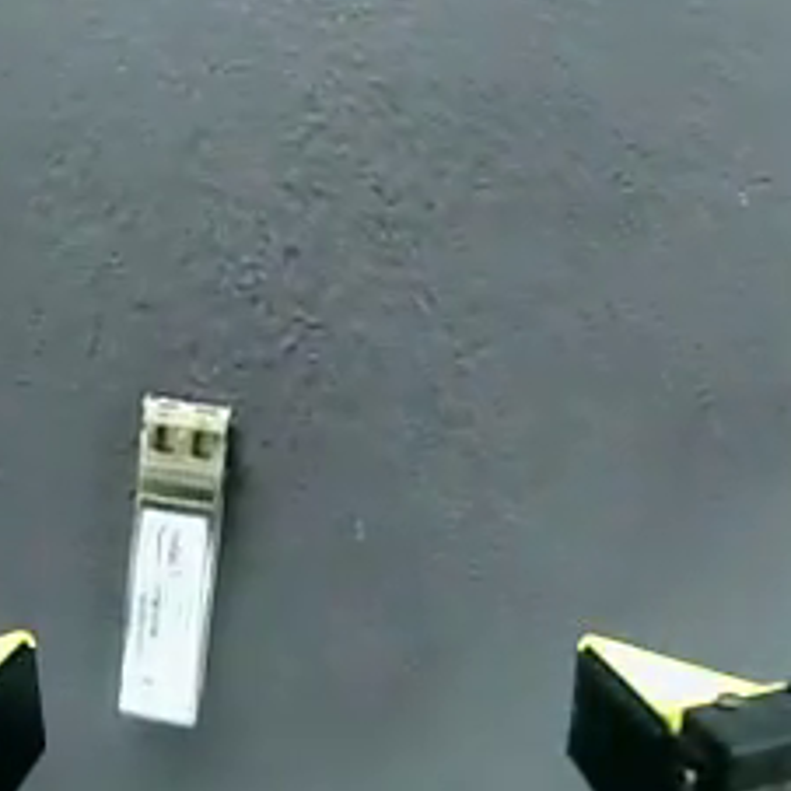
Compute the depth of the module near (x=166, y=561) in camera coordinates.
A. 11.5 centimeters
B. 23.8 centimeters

A

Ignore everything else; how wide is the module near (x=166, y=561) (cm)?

1.4 centimeters

